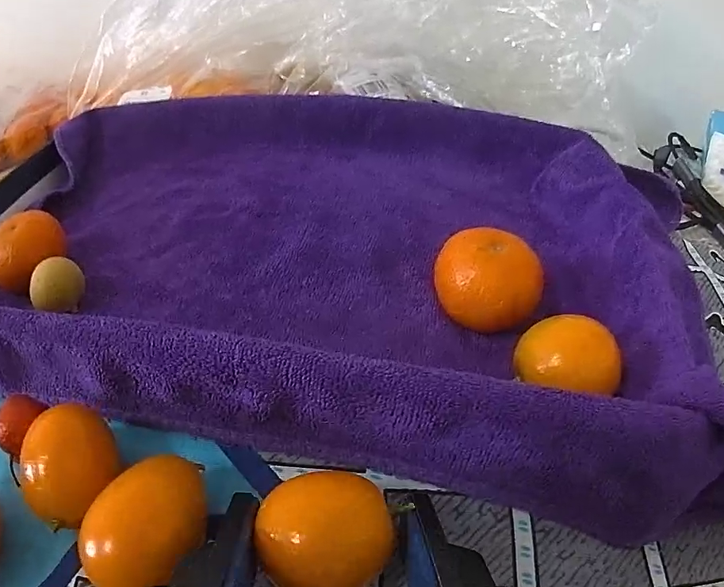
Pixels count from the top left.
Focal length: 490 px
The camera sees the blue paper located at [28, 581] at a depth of 10 cm.
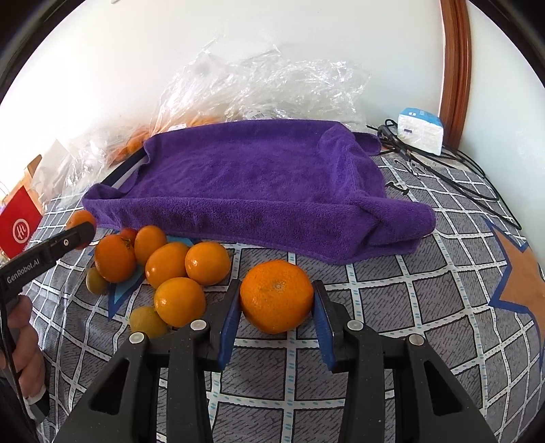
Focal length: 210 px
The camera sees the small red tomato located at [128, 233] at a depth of 16 cm.
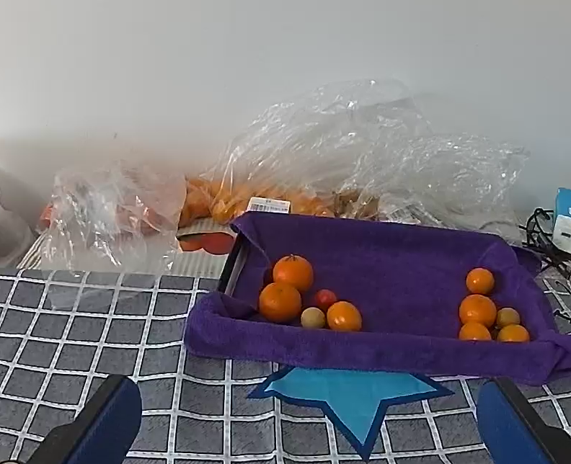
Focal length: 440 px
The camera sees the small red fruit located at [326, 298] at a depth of 43 cm.
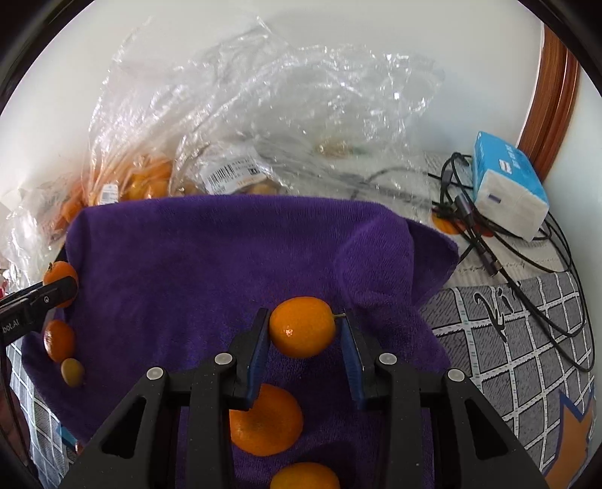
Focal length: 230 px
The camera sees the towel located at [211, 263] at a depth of 16 cm.
